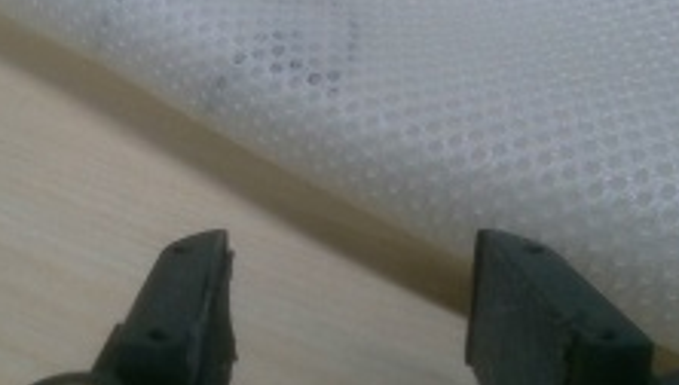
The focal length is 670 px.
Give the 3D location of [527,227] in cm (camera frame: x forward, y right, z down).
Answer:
(12.0, 3.3, 0.6)

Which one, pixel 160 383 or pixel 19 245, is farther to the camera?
pixel 19 245

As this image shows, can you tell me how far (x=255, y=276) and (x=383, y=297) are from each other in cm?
3.0

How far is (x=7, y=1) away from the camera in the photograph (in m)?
0.169

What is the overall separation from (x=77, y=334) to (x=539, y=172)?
106mm

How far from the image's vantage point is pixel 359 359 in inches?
5.66

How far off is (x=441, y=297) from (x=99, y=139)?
0.093 m

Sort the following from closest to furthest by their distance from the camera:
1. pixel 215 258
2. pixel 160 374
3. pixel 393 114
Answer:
pixel 160 374 → pixel 215 258 → pixel 393 114

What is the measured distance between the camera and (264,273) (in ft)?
0.499

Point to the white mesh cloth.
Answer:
[500,41]

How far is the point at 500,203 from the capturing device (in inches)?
4.78

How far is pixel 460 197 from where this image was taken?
130mm

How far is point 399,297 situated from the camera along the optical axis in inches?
5.89

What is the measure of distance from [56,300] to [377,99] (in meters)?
0.088

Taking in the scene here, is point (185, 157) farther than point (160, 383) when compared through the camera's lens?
Yes

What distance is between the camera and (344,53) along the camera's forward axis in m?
0.152

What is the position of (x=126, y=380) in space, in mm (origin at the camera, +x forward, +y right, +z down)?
(68, -23, 20)

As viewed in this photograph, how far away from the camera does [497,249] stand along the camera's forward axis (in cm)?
9.5
